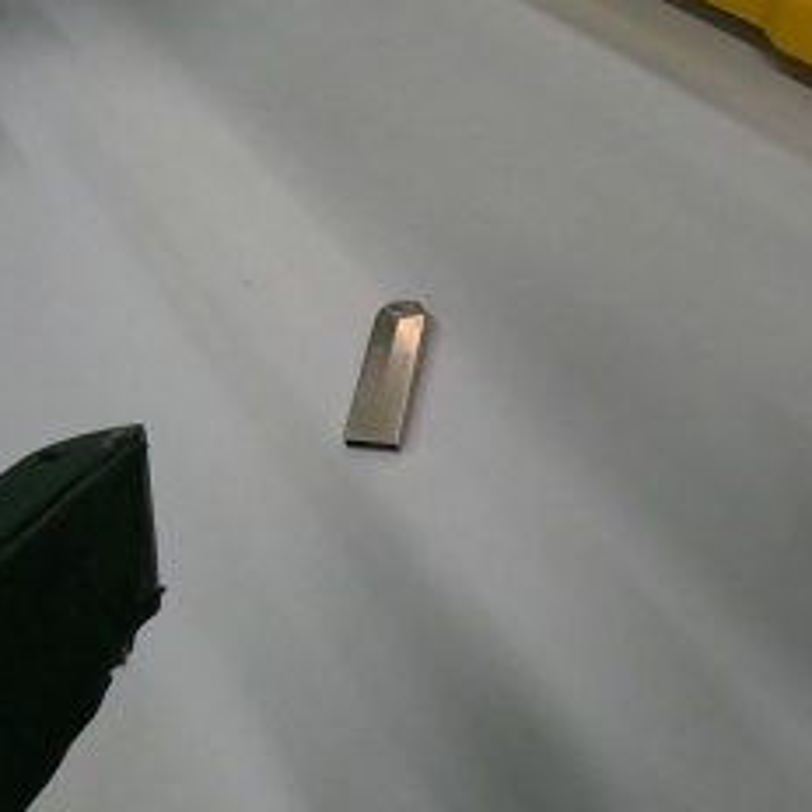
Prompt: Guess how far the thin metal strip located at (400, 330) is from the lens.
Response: 17.7 cm

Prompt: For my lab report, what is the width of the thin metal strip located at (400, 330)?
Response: 1.3 cm

